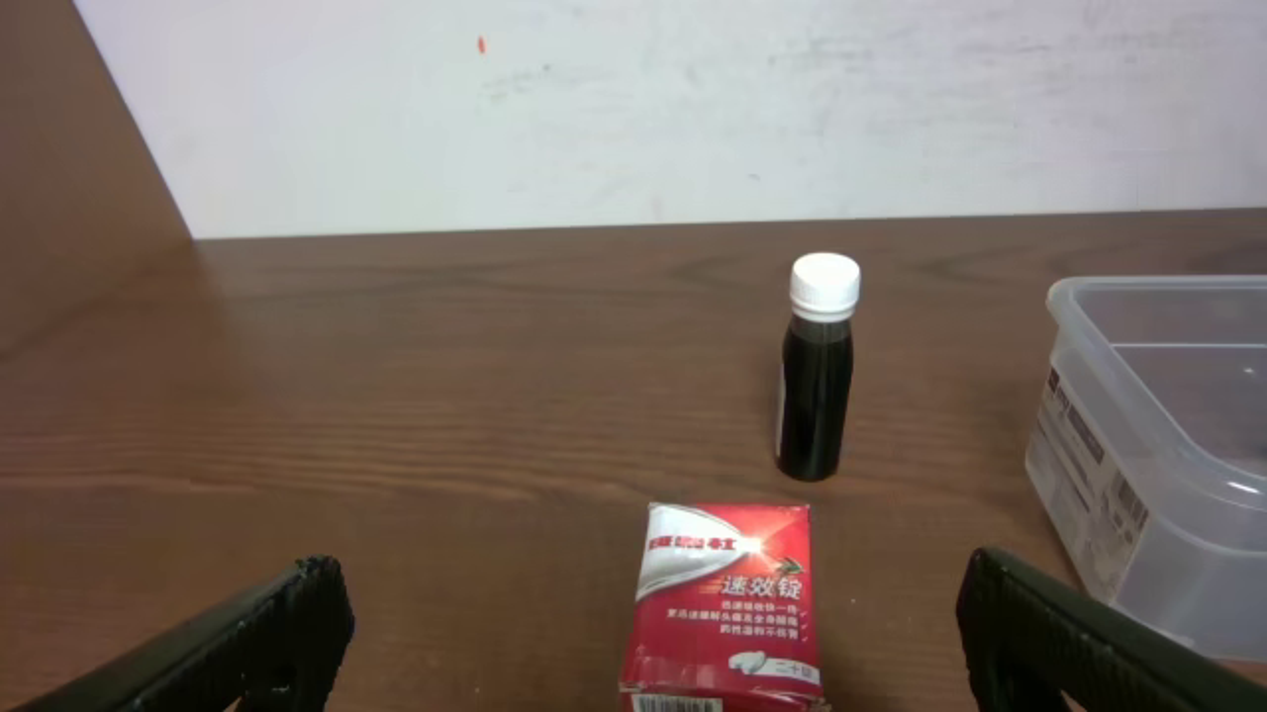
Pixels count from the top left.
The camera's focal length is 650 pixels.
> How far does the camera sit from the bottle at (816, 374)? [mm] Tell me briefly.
The bottle at (816, 374) is at a depth of 296 millimetres.
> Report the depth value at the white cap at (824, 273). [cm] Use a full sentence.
The range from the camera to the white cap at (824, 273) is 27.4 centimetres.
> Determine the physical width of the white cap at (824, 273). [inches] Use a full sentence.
To fit around the white cap at (824, 273), the fingers should spread 1.1 inches.
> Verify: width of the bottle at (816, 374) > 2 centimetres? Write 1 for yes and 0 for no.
1
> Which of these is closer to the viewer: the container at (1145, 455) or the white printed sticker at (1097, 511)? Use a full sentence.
Measured from the camera, the closer of the container at (1145, 455) and the white printed sticker at (1097, 511) is the container.
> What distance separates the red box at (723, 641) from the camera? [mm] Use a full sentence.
From the viewpoint of this photo, the red box at (723, 641) is 197 millimetres away.
